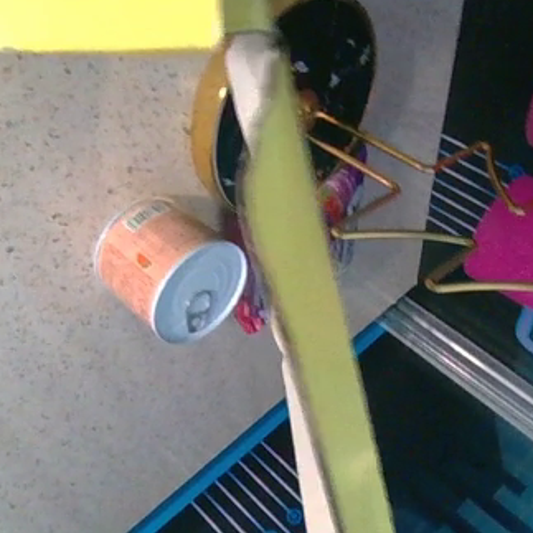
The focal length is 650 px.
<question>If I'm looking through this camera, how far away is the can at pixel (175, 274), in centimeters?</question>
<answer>37.2 cm</answer>
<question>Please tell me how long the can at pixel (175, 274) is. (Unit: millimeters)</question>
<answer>95 mm</answer>
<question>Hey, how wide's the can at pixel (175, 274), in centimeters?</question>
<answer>6.8 cm</answer>
